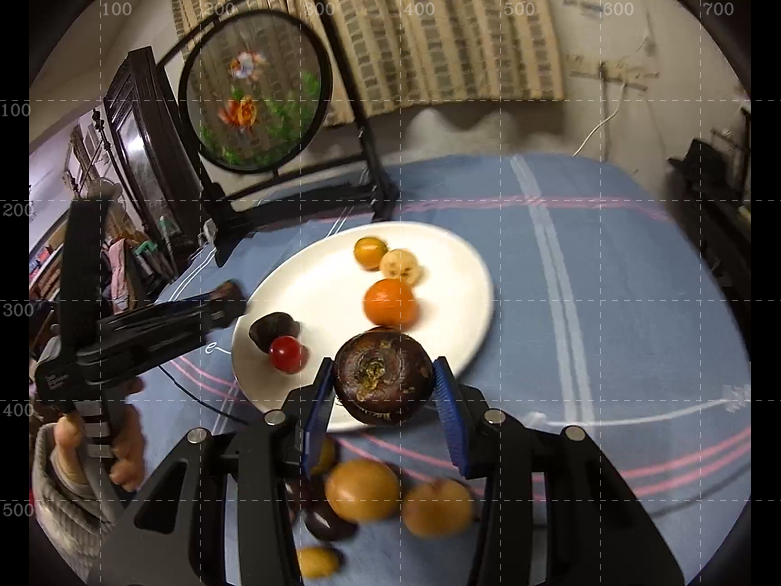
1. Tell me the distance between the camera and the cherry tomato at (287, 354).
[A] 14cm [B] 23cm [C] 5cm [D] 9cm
B
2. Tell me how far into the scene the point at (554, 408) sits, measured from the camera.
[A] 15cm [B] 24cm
A
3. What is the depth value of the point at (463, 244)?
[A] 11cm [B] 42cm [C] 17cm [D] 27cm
D
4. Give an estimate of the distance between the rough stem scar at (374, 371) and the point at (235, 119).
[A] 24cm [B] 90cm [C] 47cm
C
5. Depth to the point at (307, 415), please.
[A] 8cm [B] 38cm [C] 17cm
A
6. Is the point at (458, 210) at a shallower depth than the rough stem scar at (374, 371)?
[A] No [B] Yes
A
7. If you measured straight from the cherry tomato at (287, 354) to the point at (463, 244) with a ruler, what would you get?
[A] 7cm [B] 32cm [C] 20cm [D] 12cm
C
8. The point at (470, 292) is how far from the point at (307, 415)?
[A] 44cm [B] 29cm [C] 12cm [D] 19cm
D
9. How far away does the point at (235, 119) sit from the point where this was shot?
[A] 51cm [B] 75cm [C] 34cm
C
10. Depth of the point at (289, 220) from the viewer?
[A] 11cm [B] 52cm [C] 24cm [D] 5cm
B
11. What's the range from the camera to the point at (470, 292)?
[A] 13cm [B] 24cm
B
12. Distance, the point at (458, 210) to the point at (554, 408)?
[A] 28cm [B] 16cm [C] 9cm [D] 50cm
A
